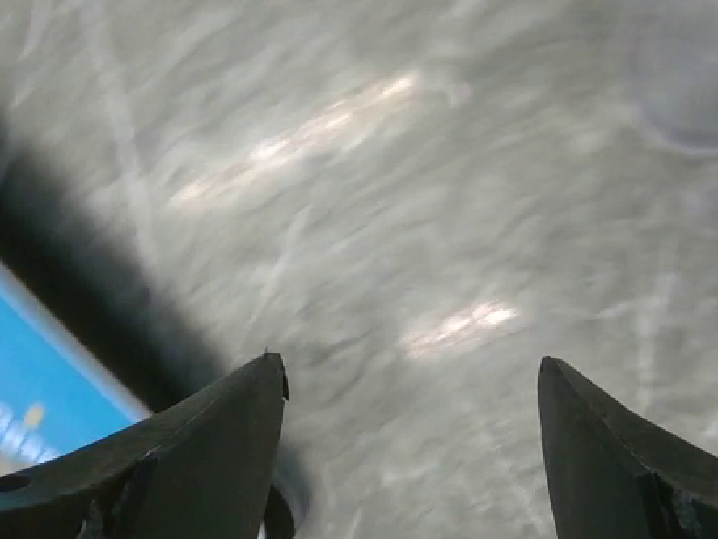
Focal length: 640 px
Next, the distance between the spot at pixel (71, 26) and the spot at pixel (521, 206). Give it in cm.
about 21.0 cm
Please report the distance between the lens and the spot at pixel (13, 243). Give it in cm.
about 30.2 cm
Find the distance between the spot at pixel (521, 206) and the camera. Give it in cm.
about 24.8 cm
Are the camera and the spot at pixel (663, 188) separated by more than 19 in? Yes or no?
no
